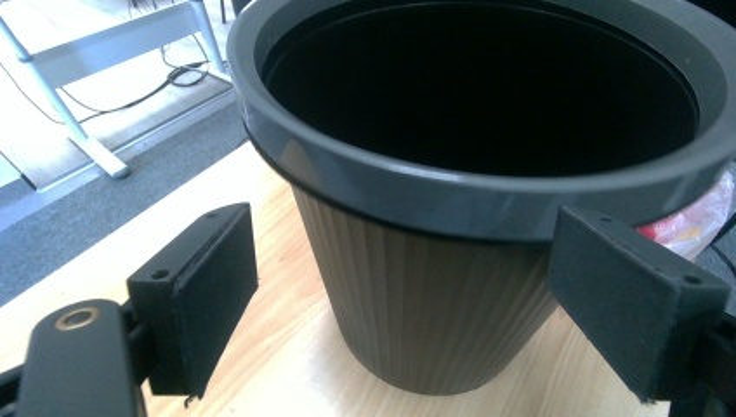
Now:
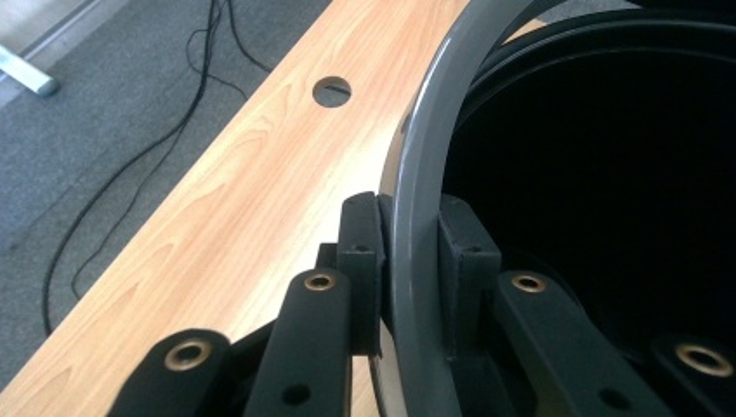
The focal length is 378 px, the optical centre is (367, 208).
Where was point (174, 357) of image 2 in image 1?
on the gripper
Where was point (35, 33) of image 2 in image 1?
[125, 137]
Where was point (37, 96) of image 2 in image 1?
[111, 178]
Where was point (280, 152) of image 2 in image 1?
hidden
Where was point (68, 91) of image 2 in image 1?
[136, 176]
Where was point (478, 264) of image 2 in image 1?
on the gripper
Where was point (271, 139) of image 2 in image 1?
hidden
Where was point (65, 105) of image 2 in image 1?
[129, 186]
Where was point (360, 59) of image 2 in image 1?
hidden
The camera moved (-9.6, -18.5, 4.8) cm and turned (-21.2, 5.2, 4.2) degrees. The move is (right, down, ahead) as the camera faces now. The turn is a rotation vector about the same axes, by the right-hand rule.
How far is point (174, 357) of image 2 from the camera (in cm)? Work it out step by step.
Same point in image 1: it moves with the camera, so can't triangulate
Estimated depth ≈ 5.8 cm
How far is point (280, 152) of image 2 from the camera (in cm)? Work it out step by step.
Same point in image 1: hidden, so can't triangulate
Estimated depth ≈ 44.1 cm
